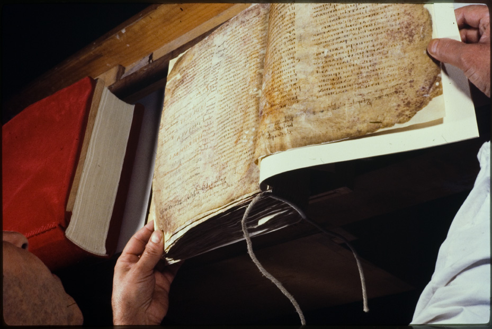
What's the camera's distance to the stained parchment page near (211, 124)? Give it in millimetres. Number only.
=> 751
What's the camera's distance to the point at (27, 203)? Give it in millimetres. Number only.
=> 890
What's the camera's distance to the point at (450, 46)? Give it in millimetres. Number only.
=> 571
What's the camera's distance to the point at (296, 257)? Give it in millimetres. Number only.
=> 876
